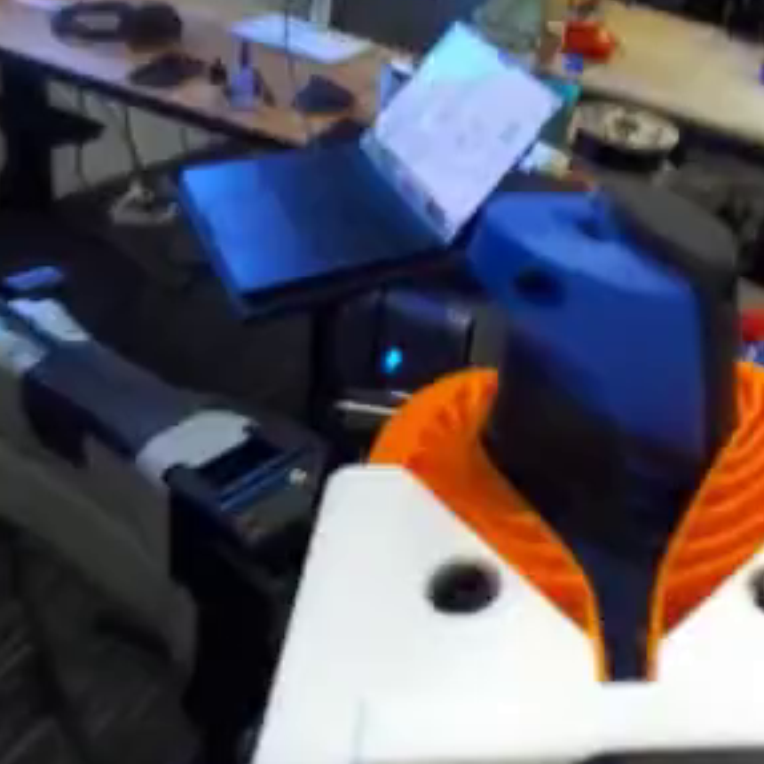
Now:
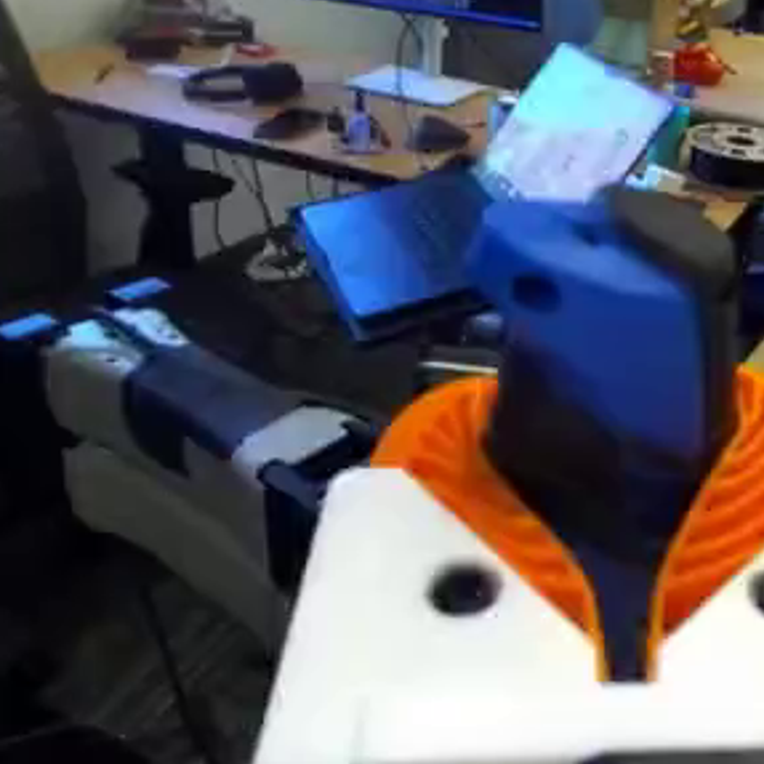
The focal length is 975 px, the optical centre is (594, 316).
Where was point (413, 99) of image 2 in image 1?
[301, 55]
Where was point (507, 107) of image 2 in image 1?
[400, 77]
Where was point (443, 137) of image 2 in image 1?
[331, 99]
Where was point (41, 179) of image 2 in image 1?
out of view
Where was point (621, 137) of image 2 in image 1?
[511, 129]
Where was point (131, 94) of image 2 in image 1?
out of view
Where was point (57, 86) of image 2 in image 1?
out of view
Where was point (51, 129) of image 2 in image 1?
out of view
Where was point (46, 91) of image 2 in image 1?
out of view
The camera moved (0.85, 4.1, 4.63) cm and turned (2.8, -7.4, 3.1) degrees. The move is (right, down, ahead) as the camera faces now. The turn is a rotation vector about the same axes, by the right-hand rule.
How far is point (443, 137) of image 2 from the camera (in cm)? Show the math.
Same point in image 1: (331, 99)
Lens distortion: small
Without the rotation = (331, 99) rotated by (-2.8, 7.4, -3.1) degrees = (454, 164)
Parallax in y = 164 - 137 = 27 px
Pixels from centre = 164 - 316 = -152 px
Depth = (focal length × move down - pixels from centre × move ahead) / parallax = (975 × 4.1 - (-152) × 4.63) / 27 = (3997.5 - (-703.76)) / 27 = 4701.26 / 27 = 174.1 cm
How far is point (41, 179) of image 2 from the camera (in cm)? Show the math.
Same point in image 1: out of view, so can't triangulate
Depth ≈ 184.0 cm
